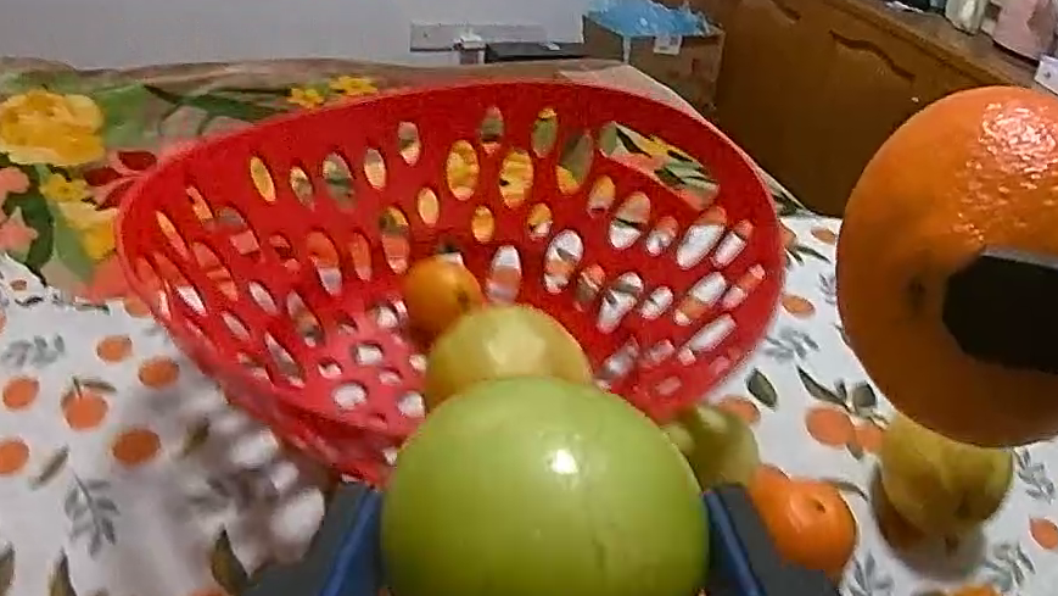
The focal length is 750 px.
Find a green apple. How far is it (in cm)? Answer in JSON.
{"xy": [542, 534], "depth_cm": 9.4}
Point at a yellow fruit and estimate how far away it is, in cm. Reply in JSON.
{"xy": [944, 485], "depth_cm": 25.6}
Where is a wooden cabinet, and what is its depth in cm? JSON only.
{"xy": [846, 59], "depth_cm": 155.6}
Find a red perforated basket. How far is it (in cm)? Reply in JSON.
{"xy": [262, 241], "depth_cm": 31.3}
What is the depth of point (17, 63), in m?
1.046
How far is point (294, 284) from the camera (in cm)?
32.3
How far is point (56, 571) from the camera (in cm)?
21.7
